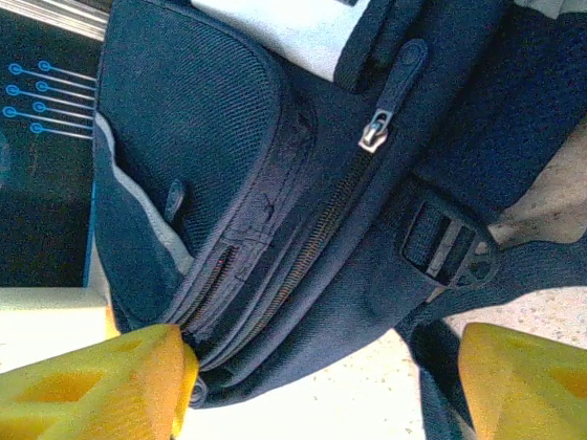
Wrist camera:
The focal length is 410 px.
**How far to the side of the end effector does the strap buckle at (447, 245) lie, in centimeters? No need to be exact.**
Estimate: 5 cm right.

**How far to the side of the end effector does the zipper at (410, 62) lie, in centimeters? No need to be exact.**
Estimate: 3 cm right.

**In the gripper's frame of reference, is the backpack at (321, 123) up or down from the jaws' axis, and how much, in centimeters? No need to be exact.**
Move 2 cm up.

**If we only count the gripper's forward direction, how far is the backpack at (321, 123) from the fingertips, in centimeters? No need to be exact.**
About 10 cm.

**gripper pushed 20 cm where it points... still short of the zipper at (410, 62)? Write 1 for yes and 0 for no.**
0

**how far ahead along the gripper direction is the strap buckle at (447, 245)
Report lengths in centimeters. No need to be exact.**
About 6 cm.

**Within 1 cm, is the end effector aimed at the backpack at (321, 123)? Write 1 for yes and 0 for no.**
0

